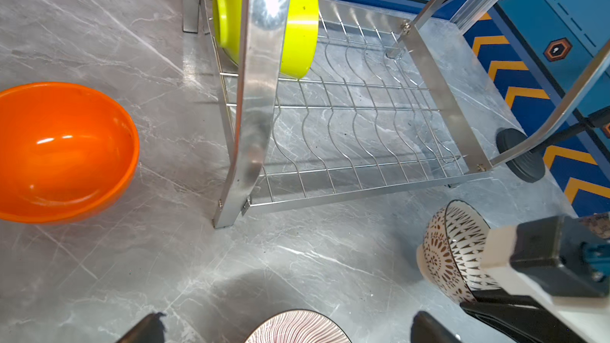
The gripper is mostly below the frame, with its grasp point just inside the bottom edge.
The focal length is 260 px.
required lateral move for the lattice-patterned bowl at 448,252 - right
the orange bowl at 43,147 L/R of the gripper - left
the orange bowl at 43,147 height off gripper centerline, wrist view - up: 1.4 cm
gripper approach offset of the orange bowl at 43,147 - 14.0 cm
